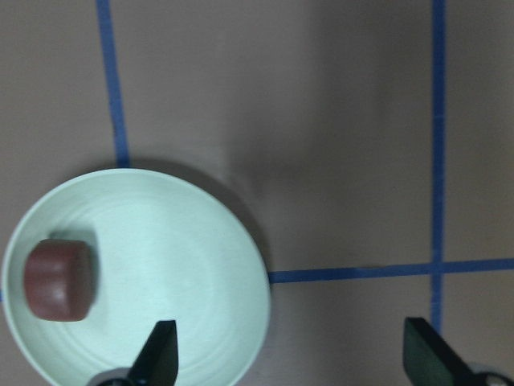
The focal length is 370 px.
**What about the pale green plate at (177, 256), within 9cm of the jaw tips?**
No

